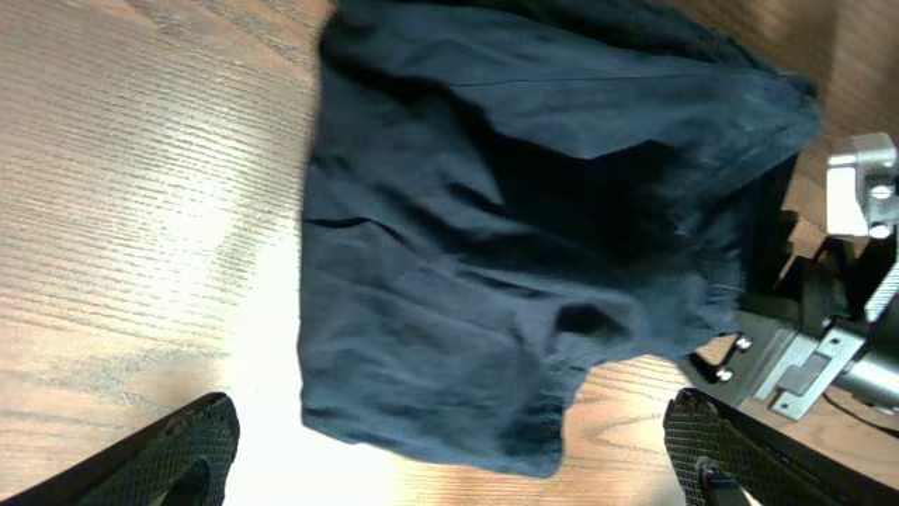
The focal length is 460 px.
[request] left/right distance from the fingertips to the garment near (559, 139)
Use inches. Digits only. Use signs: + is right.
[reply] 2.4
